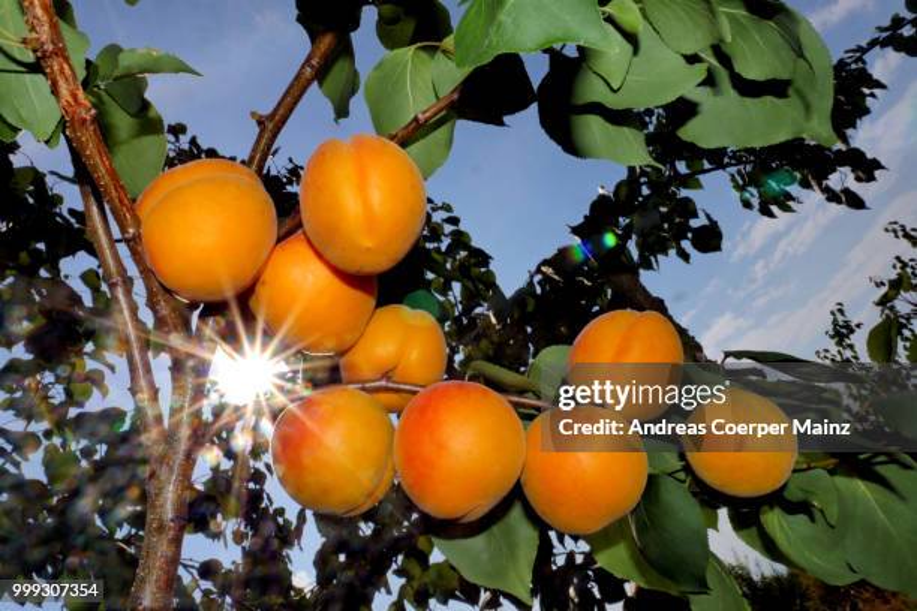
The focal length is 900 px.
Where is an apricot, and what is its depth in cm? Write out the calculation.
Location: (207, 228)
Edge pixels: (204, 300), (209, 159)
Size in the image = √((209 − 204)² + (300 − 159)²) = 141 px
Actual size ≈ 4.7 cm
Distance from the camera = focal length × actual size / size in the image = 900 × 4.7 / 141 = 30.0 cm
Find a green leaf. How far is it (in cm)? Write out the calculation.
Location: (769, 110)
Edge pixels: (687, 140), (832, 65)
Size in the image = √((832 − 687)² + (140 − 65)²) = 163 px
Actual size ≈ 6.1 cm
Distance from the camera = focal length × actual size / size in the image = 900 × 6.1 / 163 = 33.7 cm
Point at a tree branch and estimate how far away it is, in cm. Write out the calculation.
Location: (125, 312)
Edge pixels: (77, 159), (161, 447)
Size in the image = √((161 − 77)² + (447 − 159)²) = 300 px
Actual size ≈ 10.4 cm
Distance from the camera = focal length × actual size / size in the image = 900 × 10.4 / 300 = 31.2 cm
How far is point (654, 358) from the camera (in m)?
0.332
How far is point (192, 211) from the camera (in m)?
0.297
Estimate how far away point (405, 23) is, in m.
0.381
